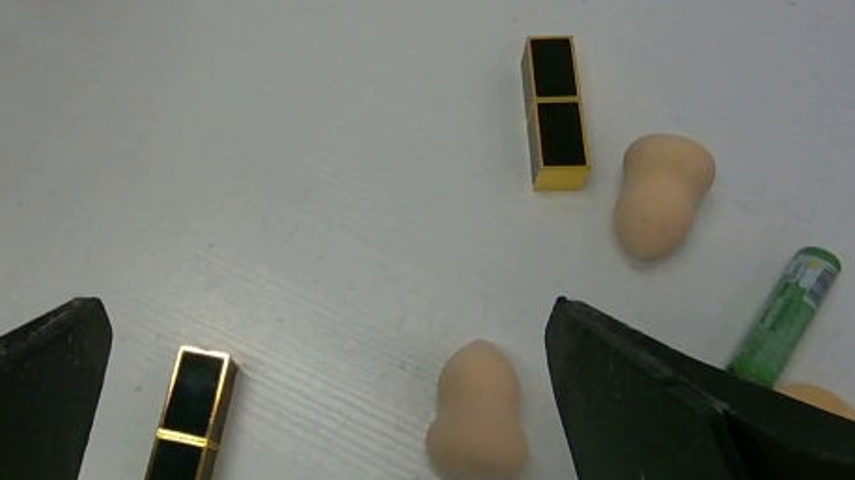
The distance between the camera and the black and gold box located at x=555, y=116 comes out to 34.1 cm.
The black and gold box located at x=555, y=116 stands 2.1 cm high.
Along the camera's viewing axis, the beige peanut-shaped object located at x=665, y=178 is 31.3 cm out.
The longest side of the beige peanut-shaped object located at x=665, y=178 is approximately 5.5 cm.
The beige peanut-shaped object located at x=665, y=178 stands 3.4 cm high.
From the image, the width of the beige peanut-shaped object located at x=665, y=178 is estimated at 3.3 cm.
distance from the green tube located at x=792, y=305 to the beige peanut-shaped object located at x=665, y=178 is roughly 7.2 cm
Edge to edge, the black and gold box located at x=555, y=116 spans 2.5 cm.
